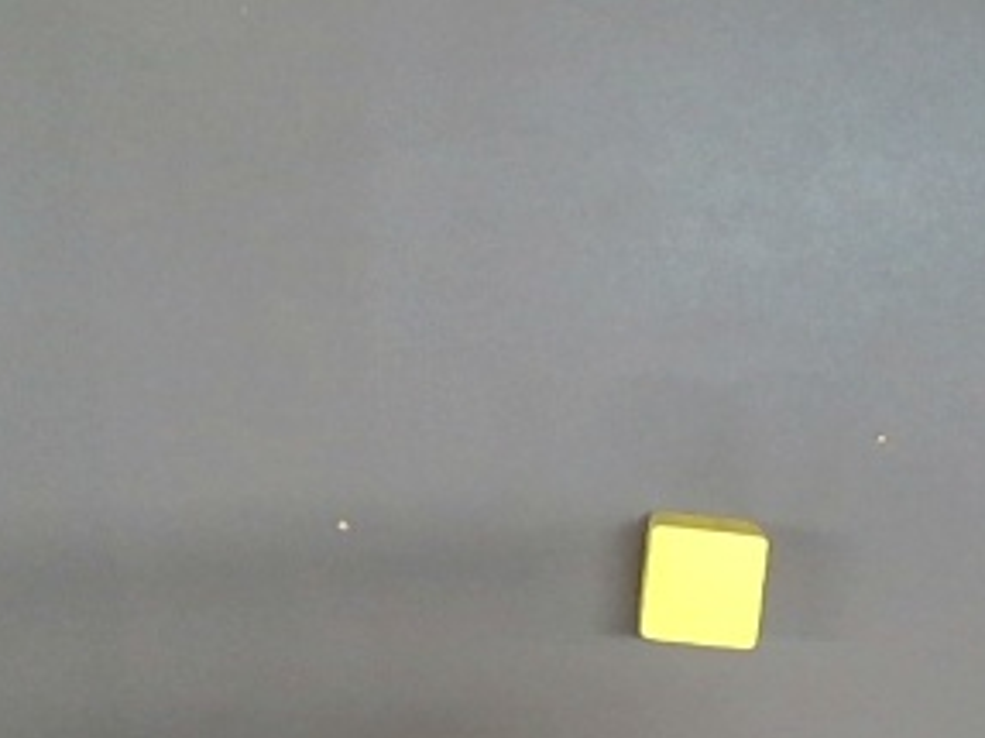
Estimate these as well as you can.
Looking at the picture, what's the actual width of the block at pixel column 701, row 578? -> 54 millimeters
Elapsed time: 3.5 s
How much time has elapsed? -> The elapsed time is 3.5 s.
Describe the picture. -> A single yellow block sits on a plain grey surface with a couple of tiny pale specks.
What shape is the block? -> A cube with rounded corners
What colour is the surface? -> The surface is grey.
